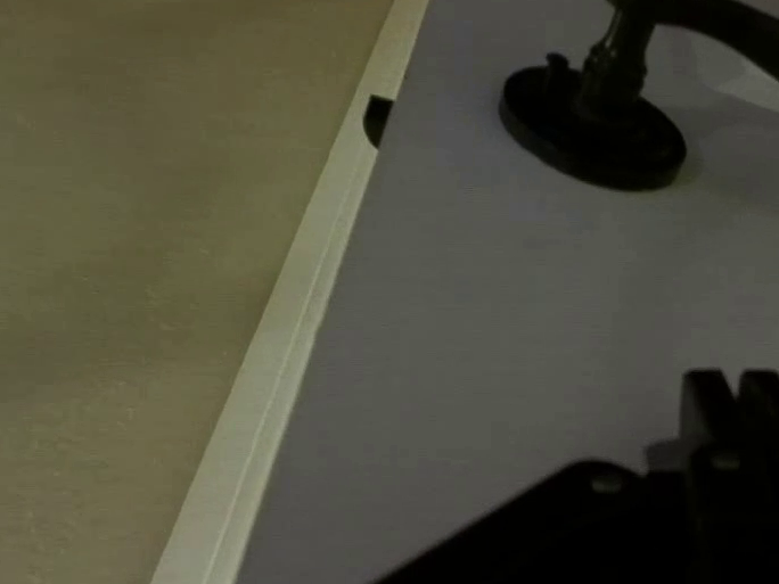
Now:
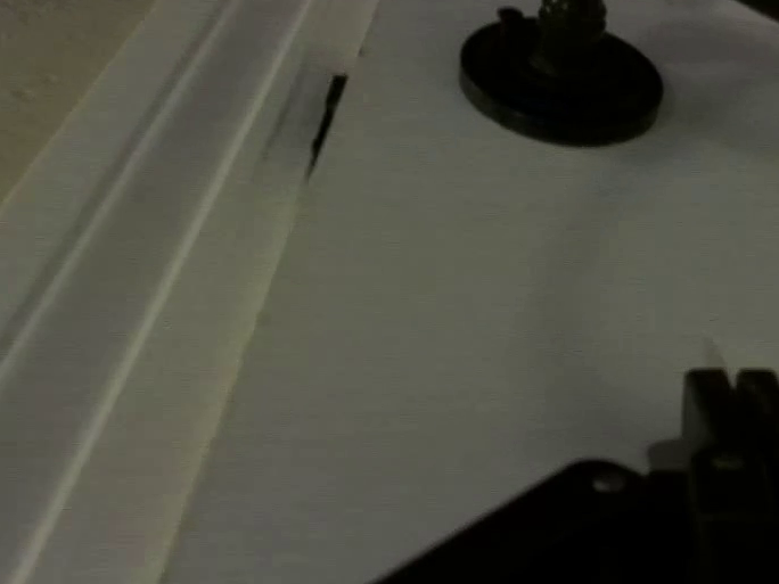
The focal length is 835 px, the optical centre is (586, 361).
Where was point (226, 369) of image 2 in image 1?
out of view
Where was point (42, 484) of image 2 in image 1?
out of view
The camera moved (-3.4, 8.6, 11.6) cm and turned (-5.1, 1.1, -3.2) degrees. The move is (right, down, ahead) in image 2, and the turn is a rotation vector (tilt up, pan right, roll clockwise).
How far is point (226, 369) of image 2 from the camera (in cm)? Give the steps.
In image 1: out of view, so can't triangulate
Depth by eye: about 18.9 cm
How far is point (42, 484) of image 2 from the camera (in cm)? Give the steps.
In image 1: out of view, so can't triangulate
Depth by eye: about 16.5 cm
